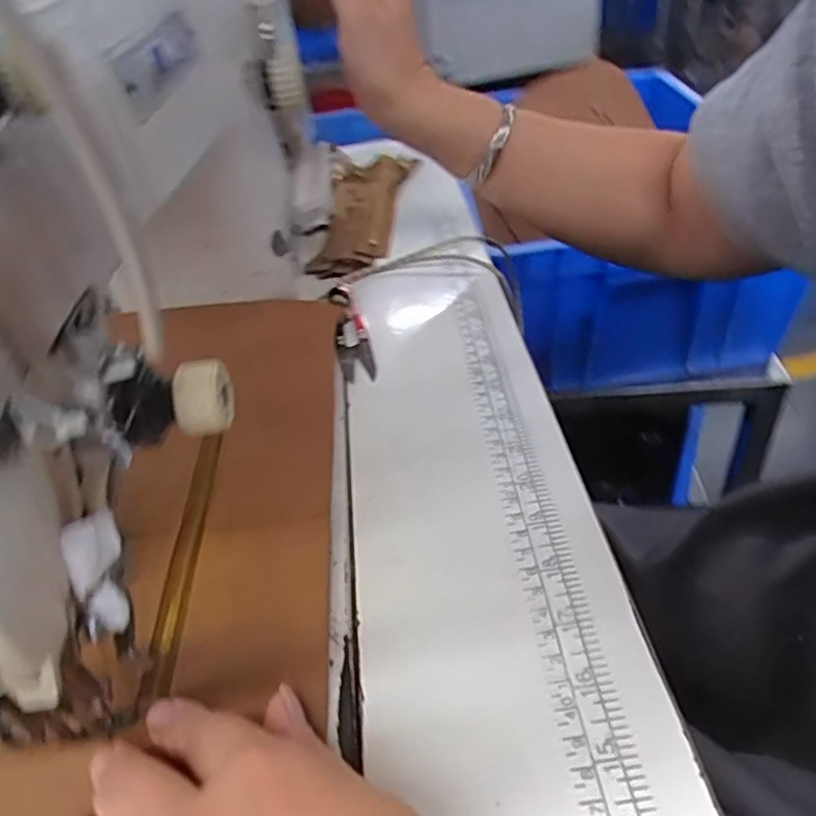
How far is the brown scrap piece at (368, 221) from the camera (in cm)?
57.6
